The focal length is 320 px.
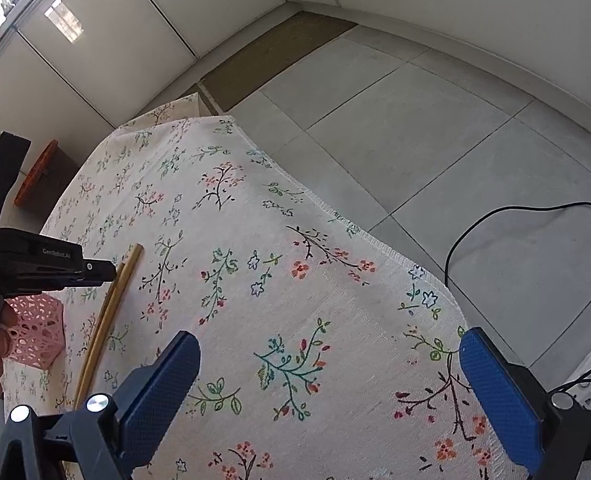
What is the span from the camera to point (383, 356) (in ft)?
0.451

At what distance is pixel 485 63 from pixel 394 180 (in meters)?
0.327

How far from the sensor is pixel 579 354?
0.255 m

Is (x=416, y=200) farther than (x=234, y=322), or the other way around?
(x=416, y=200)

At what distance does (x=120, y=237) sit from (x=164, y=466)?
0.226 m

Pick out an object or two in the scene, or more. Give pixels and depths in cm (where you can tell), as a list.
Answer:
- chopsticks (118, 289): 25.7 cm
- holder (39, 328)

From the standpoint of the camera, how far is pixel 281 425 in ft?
0.472

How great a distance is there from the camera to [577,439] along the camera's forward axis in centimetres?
4.0

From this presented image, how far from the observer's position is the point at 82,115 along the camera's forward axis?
3.075 feet

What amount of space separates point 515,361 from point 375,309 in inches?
11.00

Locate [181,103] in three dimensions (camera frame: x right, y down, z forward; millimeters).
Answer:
(-207, -241, 517)

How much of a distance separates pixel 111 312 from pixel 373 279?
225mm

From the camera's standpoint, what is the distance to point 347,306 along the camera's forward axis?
0.519 ft

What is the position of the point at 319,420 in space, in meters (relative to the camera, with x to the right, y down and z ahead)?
(0.010, 0.085, 0.136)

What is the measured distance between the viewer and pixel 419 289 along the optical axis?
0.556 feet

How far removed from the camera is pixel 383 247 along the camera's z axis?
0.649ft

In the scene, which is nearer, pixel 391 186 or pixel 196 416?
pixel 196 416

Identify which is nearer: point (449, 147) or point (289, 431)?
point (289, 431)
